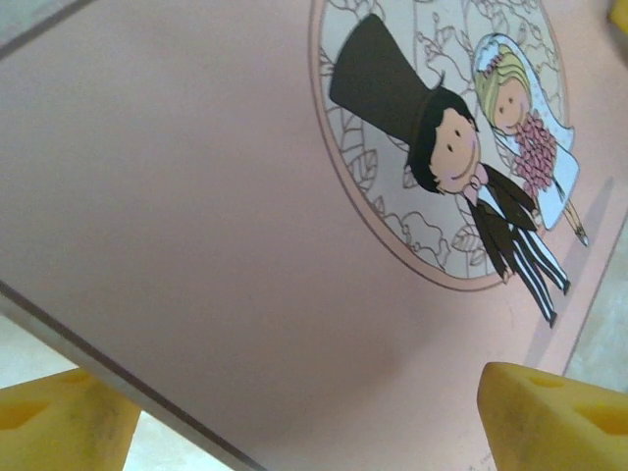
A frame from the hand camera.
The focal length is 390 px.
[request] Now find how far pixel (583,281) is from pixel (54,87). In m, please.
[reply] 0.179 m.
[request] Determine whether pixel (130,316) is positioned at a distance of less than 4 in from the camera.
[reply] Yes.
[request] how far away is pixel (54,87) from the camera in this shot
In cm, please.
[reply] 6.3 cm.
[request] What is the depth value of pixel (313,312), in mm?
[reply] 87 mm.
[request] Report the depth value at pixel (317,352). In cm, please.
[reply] 8.7 cm.
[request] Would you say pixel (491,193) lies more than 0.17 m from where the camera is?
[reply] No.
